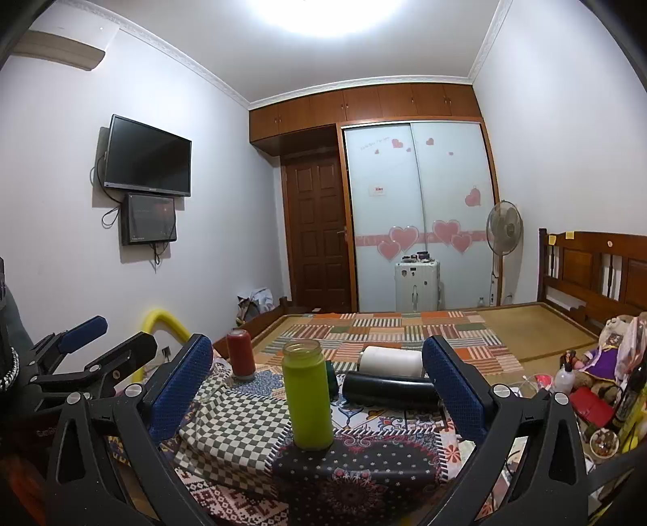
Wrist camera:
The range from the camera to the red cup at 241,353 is 0.550 m.
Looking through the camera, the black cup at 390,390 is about 0.399 m away.
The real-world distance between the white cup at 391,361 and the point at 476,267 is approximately 2.142 m.
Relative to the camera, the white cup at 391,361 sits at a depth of 0.467 m.
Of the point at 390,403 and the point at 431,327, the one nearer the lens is the point at 390,403.
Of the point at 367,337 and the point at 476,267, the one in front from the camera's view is the point at 367,337.
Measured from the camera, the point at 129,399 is 0.062 m away.
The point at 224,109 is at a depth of 2.000 m.
